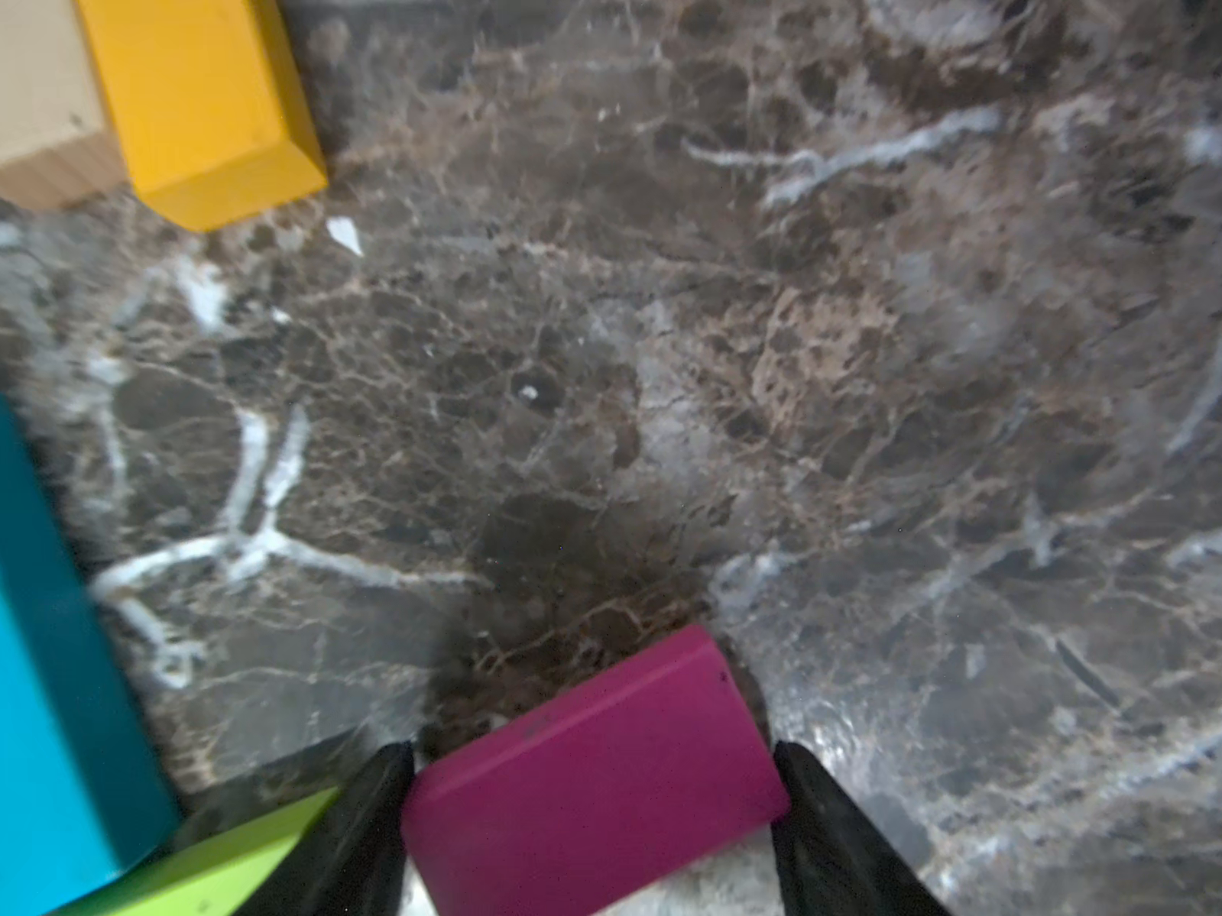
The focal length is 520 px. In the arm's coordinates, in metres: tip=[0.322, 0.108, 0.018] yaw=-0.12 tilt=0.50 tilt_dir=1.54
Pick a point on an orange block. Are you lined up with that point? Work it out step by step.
Orange block: pixel (205, 93)
Going straight down, the gripper lands at: (590, 765)
Offset right in the picture ≈ -0.067 m
Offset up in the picture ≈ 0.111 m
Picture right, in the arm's axes = (cos(yaw), sin(yaw)) = (cos(-0.12), sin(-0.12)) = (0.993, -0.120)
Picture up, in the arm's axes = (-sin(yaw), cos(yaw)) = (0.120, 0.993)
Move = offset right * picture right + offset up * picture up = -0.067 * (0.993, -0.120) + 0.111 * (0.120, 0.993) = (-0.053, 0.118) m
New position = tip + move = (0.322, 0.108) + (-0.053, 0.118) = (0.269, 0.226) m
Distance to move = sqrt((-0.053)^2 + 0.118^2) = 0.129 m
Lined up (within 0.02 m)? 0.129 >= 0.02, so no
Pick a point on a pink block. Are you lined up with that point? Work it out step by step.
Pink block: pixel (622, 781)
Going straight down, the gripper lands at: (590, 765)
Offset right in the picture ≈ 0.006 m
Offset up in the picture ≈ 0.004 m
Picture right, in the arm's axes = (cos(yaw), sin(yaw)) = (cos(-0.12), sin(-0.12)) = (0.993, -0.120)
Picture up, in the arm's axes = (-sin(yaw), cos(yaw)) = (0.120, 0.993)
Move = offset right * picture right + offset up * picture up = 0.006 * (0.993, -0.120) + 0.004 * (0.120, 0.993) = (0.006, 0.003) m
New position = tip + move = (0.322, 0.108) + (0.006, 0.003) = (0.328, 0.111) m
Distance to move = sqrt(0.006^2 + 0.003^2) = 0.007 m
Lined up (within 0.02 m)? 0.007 < 0.02, so yes
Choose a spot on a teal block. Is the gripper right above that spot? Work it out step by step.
Teal block: pixel (41, 794)
Going straight down, the gripper lands at: (590, 765)
Offset right in the picture ≈ -0.095 m
Offset up in the picture ≈ -0.003 m
Picture right, in the arm's axes = (cos(yaw), sin(yaw)) = (cos(-0.12), sin(-0.12)) = (0.993, -0.120)
Picture up, in the arm's axes = (-sin(yaw), cos(yaw)) = (0.120, 0.993)
Move = offset right * picture right + offset up * picture up = -0.095 * (0.993, -0.120) + (-0.003) * (0.120, 0.993) = (-0.095, 0.008) m
New position = tip + move = (0.322, 0.108) + (-0.095, 0.008) = (0.227, 0.116) m
Distance to move = sqrt((-0.095)^2 + 0.008^2) = 0.095 m
Lined up (within 0.02 m)? 0.095 >= 0.02, so no
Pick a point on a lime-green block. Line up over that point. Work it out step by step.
Lime-green block: pixel (205, 880)
Going straight down, the gripper lands at: (590, 765)
Offset right in the picture ≈ -0.066 m
Offset up in the picture ≈ -0.016 m
Picture right, in the arm's axes = (cos(yaw), sin(yaw)) = (cos(-0.12), sin(-0.12)) = (0.993, -0.120)
Picture up, in the arm's axes = (-sin(yaw), cos(yaw)) = (0.120, 0.993)
Move = offset right * picture right + offset up * picture up = -0.066 * (0.993, -0.120) + (-0.016) * (0.120, 0.993) = (-0.067, -0.008) m
New position = tip + move = (0.322, 0.108) + (-0.067, -0.008) = (0.255, 0.100) m
Distance to move = sqrt((-0.067)^2 + (-0.008)^2) = 0.067 m
Lined up before the move (within 0.02 m)? 0.067 >= 0.02, so no
